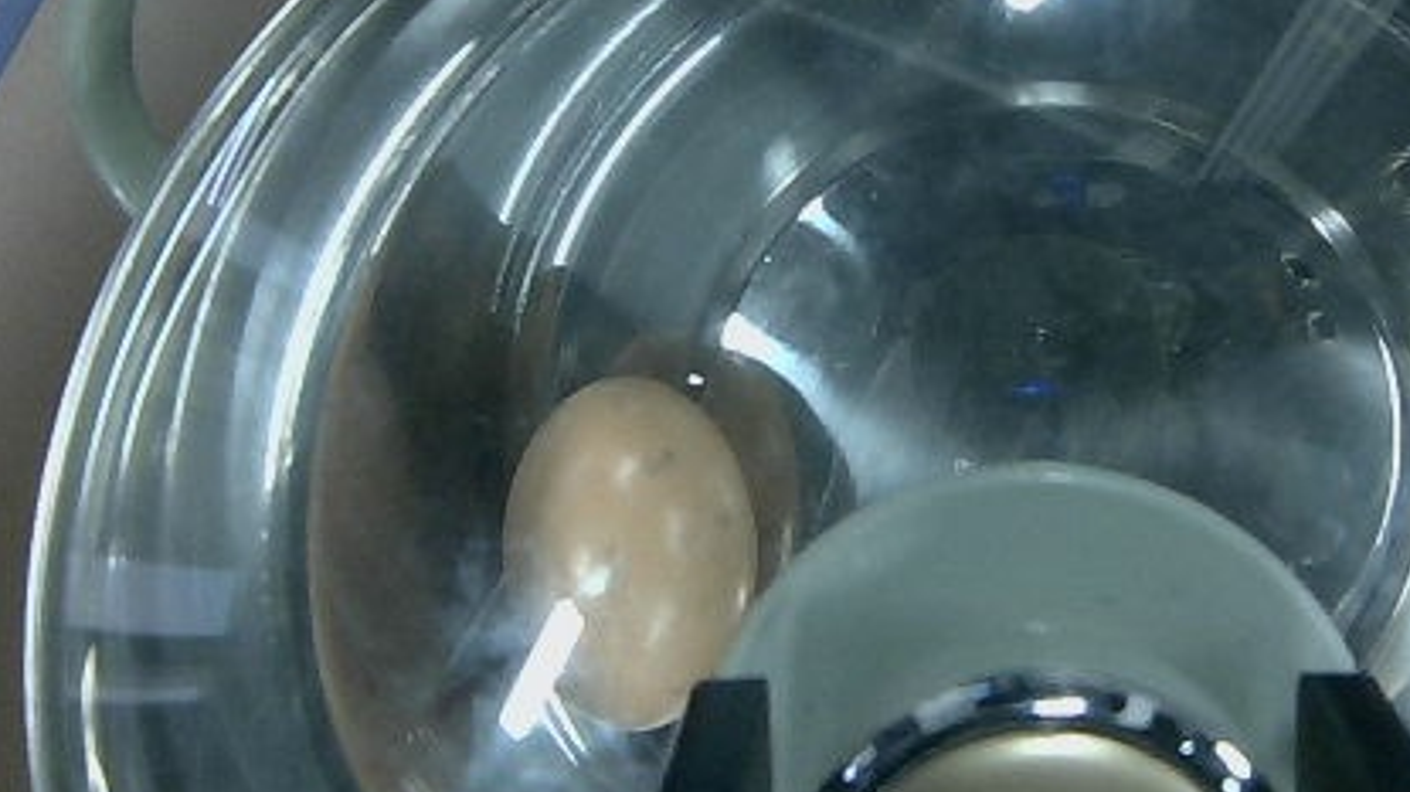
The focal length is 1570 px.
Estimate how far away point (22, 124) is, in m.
0.338
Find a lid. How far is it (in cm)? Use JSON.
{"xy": [1211, 79], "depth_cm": 26.7}
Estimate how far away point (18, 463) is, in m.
0.345
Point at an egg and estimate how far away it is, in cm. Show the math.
Location: (626, 511)
Edges: (558, 686), (696, 410)
Size in pixels = sqrt((696 - 558)^2 + (686 - 410)^2) = 309 px
True size ≈ 4.9 cm
Distance = focal length * true size / size in pixels = 1570 * 4.9 / 309 = 24.9 cm
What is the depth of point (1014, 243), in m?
0.287
